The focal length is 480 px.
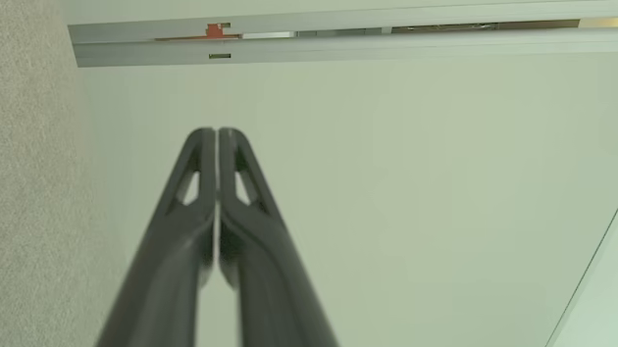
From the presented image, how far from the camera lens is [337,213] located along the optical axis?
3.153 feet

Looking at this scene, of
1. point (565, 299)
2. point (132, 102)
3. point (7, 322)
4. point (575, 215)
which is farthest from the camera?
point (565, 299)

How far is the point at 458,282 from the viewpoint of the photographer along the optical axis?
3.645ft

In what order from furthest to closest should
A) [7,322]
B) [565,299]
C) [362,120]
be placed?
[565,299]
[362,120]
[7,322]

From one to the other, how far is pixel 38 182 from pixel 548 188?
2.952ft

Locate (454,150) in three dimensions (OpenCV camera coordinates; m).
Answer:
(0.244, -0.044, 0.896)

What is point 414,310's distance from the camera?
1.158 meters

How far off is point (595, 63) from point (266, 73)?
0.502 m

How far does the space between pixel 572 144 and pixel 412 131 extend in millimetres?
270

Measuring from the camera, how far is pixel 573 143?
0.911m

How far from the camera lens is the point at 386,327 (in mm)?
1188

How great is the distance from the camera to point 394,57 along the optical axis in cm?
77.3

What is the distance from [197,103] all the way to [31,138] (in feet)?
1.647

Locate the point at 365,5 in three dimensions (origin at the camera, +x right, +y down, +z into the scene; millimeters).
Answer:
(83, -249, 714)

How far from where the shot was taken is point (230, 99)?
78.4 centimetres

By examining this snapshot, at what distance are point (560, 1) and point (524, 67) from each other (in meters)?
0.106

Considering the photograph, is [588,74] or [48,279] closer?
[48,279]

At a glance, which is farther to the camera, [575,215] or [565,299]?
[565,299]

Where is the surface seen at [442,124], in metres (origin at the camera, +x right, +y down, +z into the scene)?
(0.218, -0.085, 0.859)

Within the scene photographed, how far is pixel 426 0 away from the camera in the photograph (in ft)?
2.366

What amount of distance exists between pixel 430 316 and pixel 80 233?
94.2 cm

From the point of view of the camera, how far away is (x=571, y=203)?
99.5 cm

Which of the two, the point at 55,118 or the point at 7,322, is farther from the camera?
the point at 55,118
